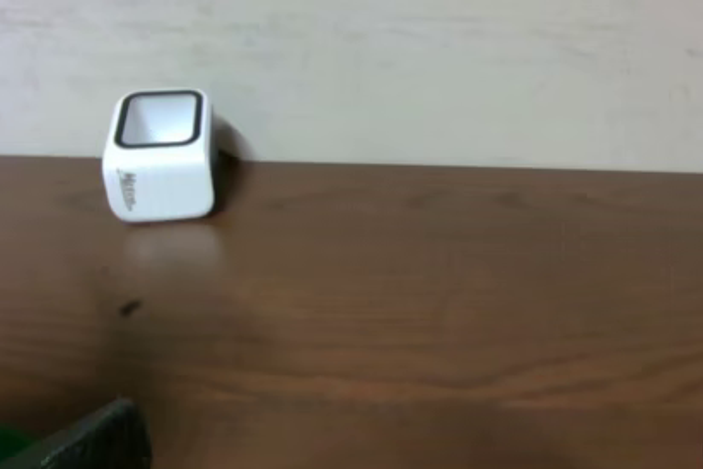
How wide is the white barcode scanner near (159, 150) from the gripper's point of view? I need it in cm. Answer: The real width of the white barcode scanner near (159, 150) is roughly 8.9 centimetres.
